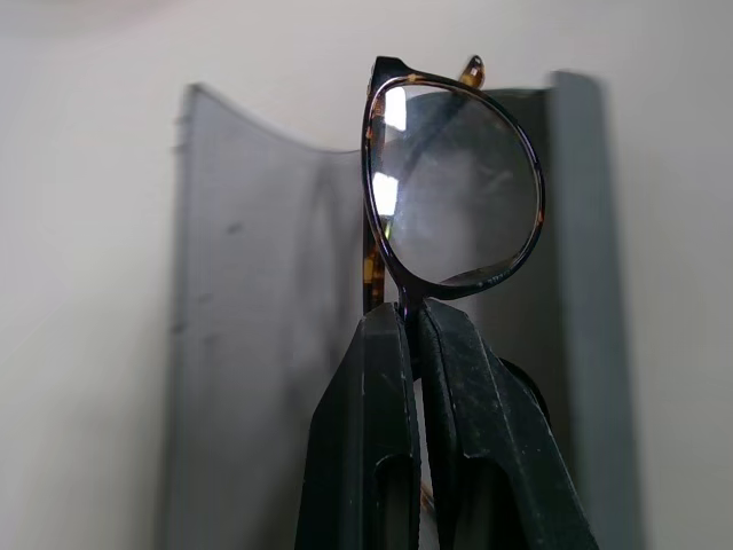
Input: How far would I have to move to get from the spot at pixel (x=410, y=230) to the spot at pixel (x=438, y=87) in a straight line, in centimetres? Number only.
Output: 3.8
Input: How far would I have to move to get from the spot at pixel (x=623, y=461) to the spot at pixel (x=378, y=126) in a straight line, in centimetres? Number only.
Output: 10.3
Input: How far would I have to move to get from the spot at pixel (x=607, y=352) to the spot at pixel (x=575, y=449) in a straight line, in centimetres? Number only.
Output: 2.6
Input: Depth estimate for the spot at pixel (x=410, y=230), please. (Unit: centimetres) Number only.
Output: 12.1
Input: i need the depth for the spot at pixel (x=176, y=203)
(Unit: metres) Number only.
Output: 0.155
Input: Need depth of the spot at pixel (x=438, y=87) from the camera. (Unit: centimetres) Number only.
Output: 11.8
